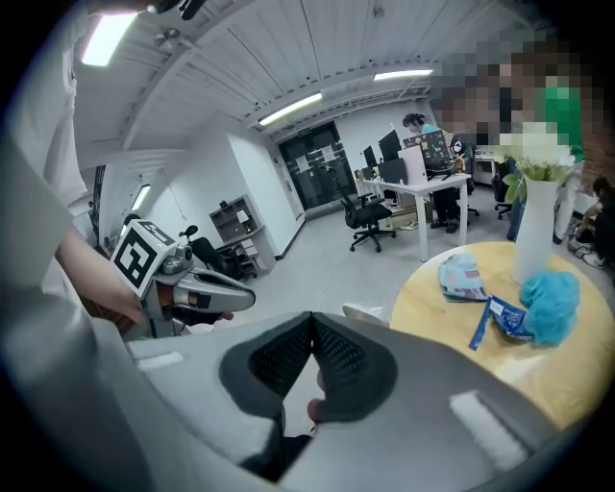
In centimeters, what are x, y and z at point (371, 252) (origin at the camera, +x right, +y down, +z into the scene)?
(77.9, 14.1, 178.4)

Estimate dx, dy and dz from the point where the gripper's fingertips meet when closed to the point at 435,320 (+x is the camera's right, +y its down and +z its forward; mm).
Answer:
(266, 111, 116)

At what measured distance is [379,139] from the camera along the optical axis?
3449mm

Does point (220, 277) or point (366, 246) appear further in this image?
point (366, 246)

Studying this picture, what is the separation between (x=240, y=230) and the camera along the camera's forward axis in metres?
2.430

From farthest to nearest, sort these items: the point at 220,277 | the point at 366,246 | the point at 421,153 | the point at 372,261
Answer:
the point at 366,246 > the point at 372,261 > the point at 421,153 > the point at 220,277

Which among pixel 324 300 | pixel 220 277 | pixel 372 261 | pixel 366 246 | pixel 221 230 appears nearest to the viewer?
pixel 220 277

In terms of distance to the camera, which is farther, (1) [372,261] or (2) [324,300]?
(1) [372,261]

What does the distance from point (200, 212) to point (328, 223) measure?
285.2 cm

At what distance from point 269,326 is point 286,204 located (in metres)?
3.617

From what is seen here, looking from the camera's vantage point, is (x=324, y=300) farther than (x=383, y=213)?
No

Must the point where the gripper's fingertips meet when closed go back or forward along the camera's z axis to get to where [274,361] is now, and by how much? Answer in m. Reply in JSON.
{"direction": "back", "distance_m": 0.039}

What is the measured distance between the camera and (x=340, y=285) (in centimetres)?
146.0

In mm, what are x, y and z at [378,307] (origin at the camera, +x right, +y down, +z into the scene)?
(542, 538, 1048)

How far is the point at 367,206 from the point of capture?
1.544 meters

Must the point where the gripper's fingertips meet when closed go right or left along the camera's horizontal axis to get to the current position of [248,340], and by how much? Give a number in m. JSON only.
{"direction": "left", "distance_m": 0.026}

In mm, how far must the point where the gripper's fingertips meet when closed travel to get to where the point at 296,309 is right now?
1413

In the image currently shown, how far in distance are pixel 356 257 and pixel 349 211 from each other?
1.922 feet

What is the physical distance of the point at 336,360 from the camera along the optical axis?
7.5 centimetres

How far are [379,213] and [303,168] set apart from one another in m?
3.395

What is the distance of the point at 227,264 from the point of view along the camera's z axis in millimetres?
1911

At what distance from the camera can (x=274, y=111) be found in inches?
75.25

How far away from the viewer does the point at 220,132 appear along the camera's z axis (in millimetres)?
1829

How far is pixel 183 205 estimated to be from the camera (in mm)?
2475

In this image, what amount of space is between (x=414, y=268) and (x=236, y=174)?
107.94 inches

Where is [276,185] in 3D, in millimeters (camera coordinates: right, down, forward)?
(-805, -1292, 3211)

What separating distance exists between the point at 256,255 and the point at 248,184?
1159 millimetres
